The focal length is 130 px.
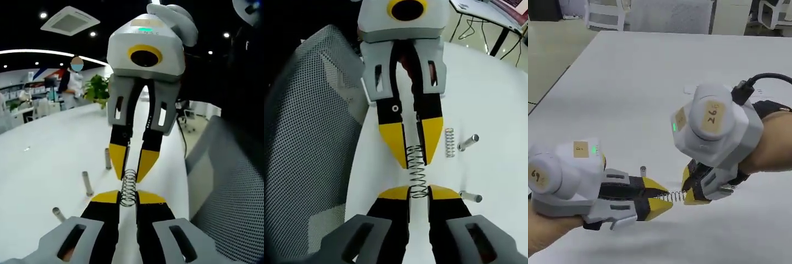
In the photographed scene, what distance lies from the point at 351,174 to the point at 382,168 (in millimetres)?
59

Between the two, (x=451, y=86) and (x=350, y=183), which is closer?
(x=350, y=183)

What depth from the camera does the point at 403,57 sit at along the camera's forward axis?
0.14 metres

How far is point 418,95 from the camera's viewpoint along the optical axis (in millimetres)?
115

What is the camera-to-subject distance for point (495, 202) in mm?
164

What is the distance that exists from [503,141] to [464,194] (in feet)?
0.49

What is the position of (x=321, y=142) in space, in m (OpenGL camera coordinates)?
(-0.127, -0.018, -0.193)

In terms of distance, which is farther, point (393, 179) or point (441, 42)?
point (393, 179)

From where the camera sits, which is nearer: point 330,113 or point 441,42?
point 441,42

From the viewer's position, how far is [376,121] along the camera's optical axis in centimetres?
24.6

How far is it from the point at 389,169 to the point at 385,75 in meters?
0.15

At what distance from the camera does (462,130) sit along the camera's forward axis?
0.22 metres

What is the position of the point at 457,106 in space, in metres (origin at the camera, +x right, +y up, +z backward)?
(0.127, 0.054, -0.245)

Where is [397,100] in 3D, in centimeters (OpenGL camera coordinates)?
(0.1, 2.8, -11.2)

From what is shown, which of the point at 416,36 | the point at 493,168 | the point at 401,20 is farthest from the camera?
the point at 493,168

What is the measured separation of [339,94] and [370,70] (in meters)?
0.13

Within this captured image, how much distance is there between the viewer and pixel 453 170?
199 mm

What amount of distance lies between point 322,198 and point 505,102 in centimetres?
47.0

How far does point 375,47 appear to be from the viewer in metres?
0.10

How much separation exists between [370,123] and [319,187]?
15.6 centimetres

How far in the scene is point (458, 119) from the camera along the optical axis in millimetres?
233

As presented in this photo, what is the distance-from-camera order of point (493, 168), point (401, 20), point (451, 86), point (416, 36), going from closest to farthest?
1. point (401, 20)
2. point (416, 36)
3. point (493, 168)
4. point (451, 86)

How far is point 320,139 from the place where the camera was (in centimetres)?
19.0
